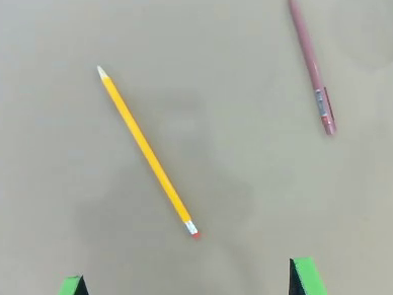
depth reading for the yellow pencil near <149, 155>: 332 millimetres
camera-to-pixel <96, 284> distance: 338 millimetres
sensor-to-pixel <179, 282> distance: 343 millimetres
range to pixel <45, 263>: 335 millimetres
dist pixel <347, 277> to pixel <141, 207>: 229 millimetres
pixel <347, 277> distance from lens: 352 millimetres
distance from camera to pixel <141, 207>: 339 millimetres
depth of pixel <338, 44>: 347 millimetres
